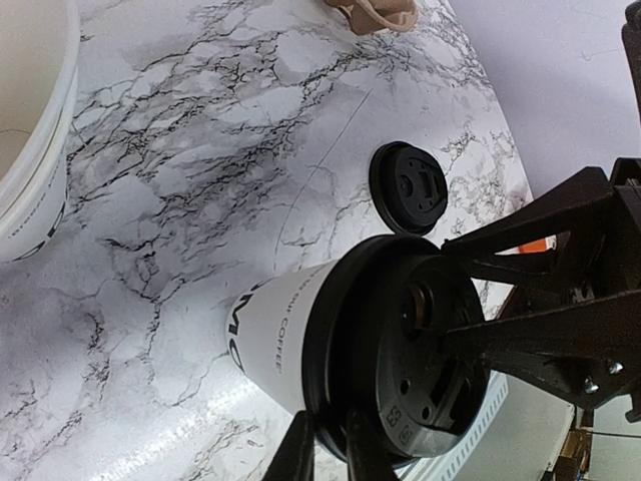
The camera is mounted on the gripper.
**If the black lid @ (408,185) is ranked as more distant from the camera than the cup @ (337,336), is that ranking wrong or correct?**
correct

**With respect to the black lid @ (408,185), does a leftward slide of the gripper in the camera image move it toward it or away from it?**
away from it

